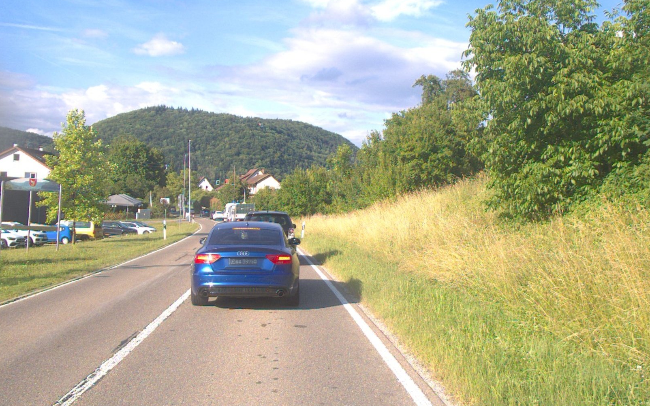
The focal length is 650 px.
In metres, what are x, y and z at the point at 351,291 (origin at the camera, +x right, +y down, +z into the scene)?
(0.56, 1.75, 13.52)

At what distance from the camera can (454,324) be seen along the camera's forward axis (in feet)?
27.0

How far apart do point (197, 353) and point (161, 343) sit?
61 cm

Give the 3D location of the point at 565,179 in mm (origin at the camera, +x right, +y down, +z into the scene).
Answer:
(5809, -527, 15908)

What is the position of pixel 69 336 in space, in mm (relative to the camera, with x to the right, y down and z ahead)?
(-3159, 1578, 8009)

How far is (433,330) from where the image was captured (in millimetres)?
8185

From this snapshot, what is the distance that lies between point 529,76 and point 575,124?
10.9 feet

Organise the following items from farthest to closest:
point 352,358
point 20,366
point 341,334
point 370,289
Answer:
point 370,289 > point 341,334 > point 352,358 > point 20,366

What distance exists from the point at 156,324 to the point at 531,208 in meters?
10.6

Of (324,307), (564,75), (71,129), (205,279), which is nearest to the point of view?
(205,279)

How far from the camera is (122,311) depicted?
1026cm

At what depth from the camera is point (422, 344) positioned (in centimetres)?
747

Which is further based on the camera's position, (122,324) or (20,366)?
(122,324)

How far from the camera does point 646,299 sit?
690 cm

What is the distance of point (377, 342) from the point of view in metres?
7.99

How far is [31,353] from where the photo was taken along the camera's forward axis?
710cm

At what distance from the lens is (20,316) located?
966cm

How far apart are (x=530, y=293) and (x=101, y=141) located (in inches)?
1386

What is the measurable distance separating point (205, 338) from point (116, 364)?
67.1 inches

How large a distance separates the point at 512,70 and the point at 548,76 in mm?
999

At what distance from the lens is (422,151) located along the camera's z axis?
4562 centimetres

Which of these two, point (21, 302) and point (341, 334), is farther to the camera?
point (21, 302)

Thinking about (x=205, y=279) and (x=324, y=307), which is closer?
(x=205, y=279)
